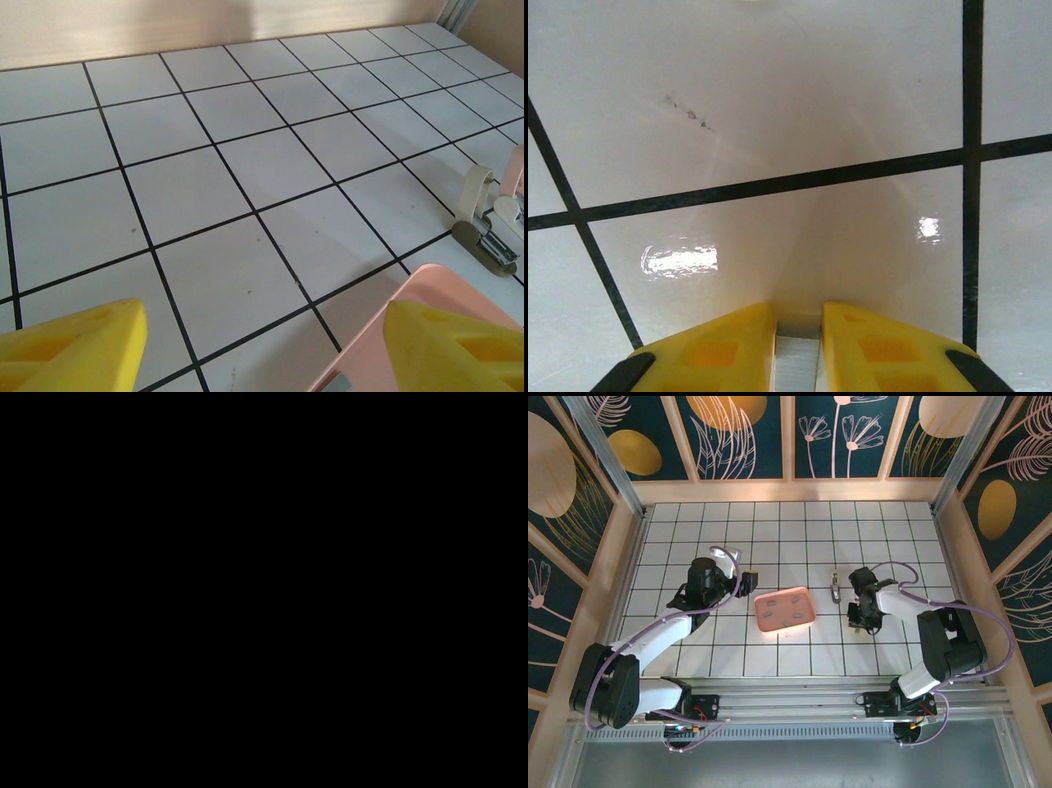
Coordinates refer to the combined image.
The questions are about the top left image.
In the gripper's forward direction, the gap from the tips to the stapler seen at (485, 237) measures 19.2 cm.
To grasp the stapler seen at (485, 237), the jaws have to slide right.
